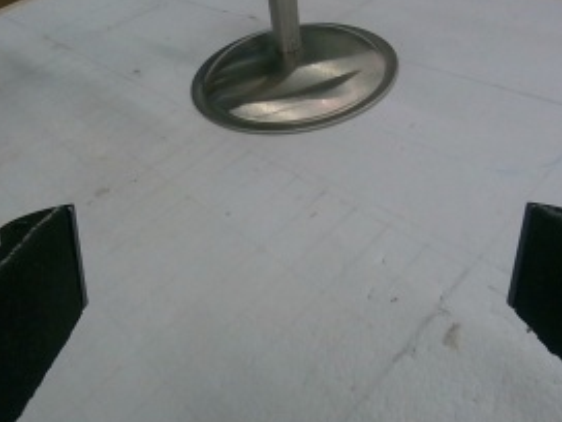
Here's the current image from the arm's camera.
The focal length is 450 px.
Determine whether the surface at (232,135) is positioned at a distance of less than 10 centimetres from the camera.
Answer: no
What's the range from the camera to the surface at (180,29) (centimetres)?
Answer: 40.7 centimetres
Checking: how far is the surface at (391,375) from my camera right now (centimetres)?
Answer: 16.8 centimetres
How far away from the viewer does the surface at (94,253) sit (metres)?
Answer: 0.228 metres
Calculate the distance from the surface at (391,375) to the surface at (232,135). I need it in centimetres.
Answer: 17.2 centimetres
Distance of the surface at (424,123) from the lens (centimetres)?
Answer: 26.6 centimetres
